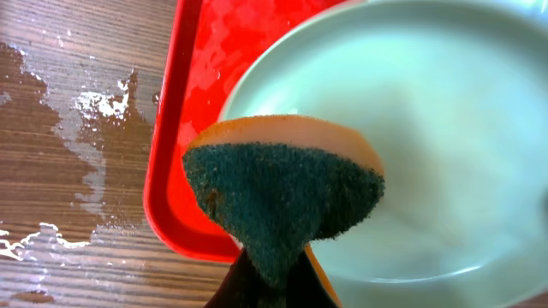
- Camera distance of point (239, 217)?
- 74 millimetres.
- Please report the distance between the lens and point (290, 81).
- 137 millimetres.
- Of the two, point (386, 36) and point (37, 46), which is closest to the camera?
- Point (386, 36).
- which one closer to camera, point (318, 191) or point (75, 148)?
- Point (318, 191).
